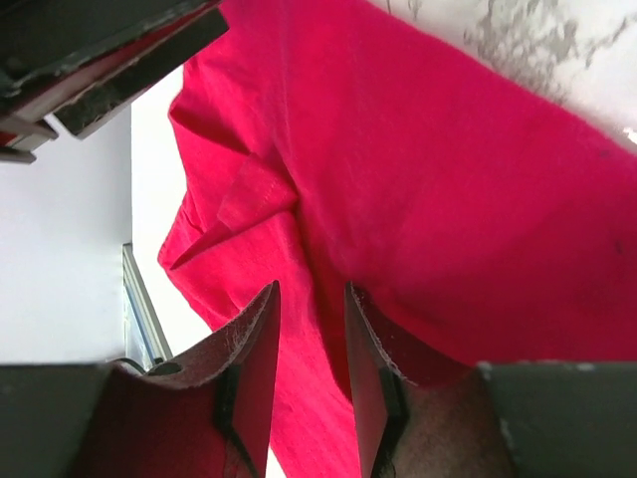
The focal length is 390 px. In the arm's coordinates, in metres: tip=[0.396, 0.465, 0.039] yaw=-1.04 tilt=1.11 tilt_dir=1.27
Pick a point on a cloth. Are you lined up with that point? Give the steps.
Cloth: at (352, 149)
Spot straight below the gripper: (336, 288)
Offset right in the picture ≈ 0.010 m
Offset up in the picture ≈ 0.054 m
Picture right, in the arm's axes = (cos(yaw), sin(yaw)) = (cos(-1.04), sin(-1.04)) = (0.506, -0.862)
Picture up, in the arm's axes = (-sin(yaw), cos(yaw)) = (0.862, 0.506)
Move = offset right · picture right + offset up · picture up = 0.010 · (0.506, -0.862) + 0.054 · (0.862, 0.506) = (0.052, 0.019) m
Goal = tip + move = (0.396, 0.465) + (0.052, 0.019) = (0.448, 0.484) m
Distance to move = √(0.052² + 0.019²) = 0.055 m
Lined up (within 0.02 m)? 0.055 ≥ 0.02, so no
